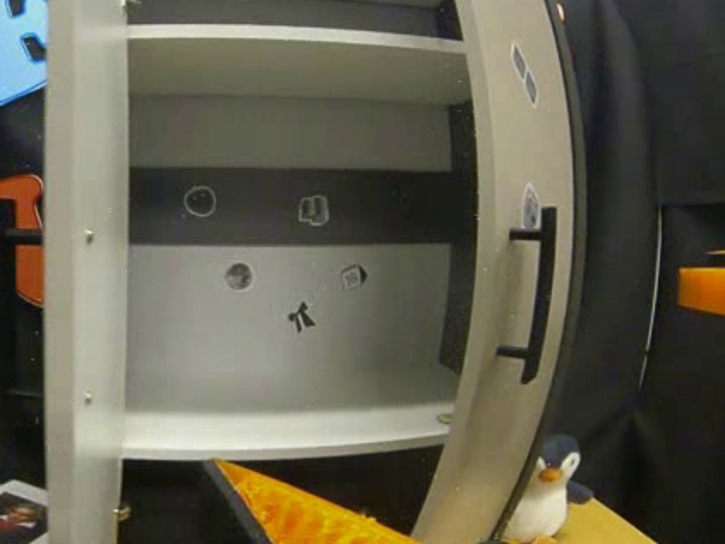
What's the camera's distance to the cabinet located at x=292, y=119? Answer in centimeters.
Approx. 71.9 cm.
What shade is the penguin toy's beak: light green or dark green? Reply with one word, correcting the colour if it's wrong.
Orange
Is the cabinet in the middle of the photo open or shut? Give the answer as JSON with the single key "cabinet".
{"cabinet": "open"}
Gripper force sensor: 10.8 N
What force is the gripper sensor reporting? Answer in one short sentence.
The gripper force sensor reads 10.8 N.
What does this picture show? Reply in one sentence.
An open, empty cabinet with small stickers on its back panel and door stands in front of dark curtains, with a plush penguin at the lower right.
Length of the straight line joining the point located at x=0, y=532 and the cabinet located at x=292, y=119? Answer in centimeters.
Approx. 74.3 cm.
